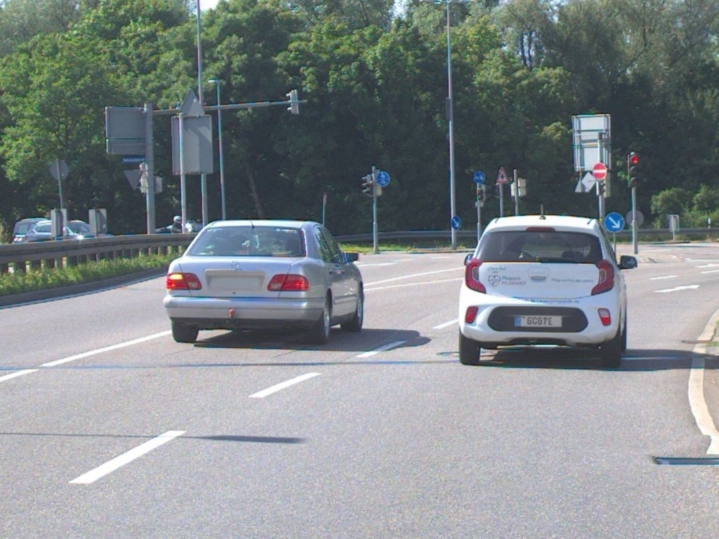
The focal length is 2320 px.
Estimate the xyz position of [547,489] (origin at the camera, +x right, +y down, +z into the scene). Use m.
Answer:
(1.02, 1.19, 12.63)

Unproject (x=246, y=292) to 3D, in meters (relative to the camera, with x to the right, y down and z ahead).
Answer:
(-1.22, 0.25, 24.97)

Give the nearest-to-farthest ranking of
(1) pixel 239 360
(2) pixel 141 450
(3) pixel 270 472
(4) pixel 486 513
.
(4) pixel 486 513, (3) pixel 270 472, (2) pixel 141 450, (1) pixel 239 360

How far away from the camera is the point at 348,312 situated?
26309 millimetres

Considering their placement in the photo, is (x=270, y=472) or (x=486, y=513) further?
(x=270, y=472)

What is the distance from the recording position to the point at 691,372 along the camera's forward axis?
21.8 metres

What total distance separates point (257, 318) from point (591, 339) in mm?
4391

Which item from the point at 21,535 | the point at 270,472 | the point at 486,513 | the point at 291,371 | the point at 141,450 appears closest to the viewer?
the point at 21,535

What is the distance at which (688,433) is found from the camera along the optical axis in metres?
15.9

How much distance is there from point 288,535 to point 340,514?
0.66 metres

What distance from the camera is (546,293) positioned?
2206 centimetres

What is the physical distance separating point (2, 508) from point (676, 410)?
7.35m

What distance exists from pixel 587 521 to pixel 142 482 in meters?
2.67

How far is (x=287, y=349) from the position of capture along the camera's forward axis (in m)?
24.8

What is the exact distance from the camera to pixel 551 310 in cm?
2197

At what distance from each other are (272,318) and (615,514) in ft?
43.6

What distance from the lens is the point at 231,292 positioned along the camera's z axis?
25.0 metres

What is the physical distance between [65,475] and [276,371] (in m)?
8.54

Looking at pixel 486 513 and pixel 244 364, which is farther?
pixel 244 364

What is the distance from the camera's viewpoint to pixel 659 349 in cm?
2561

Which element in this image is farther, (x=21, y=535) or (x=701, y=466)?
(x=701, y=466)

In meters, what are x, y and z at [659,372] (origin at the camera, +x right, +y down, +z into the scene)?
(2.86, 0.97, 22.06)

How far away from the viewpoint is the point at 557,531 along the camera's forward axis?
11.0 m
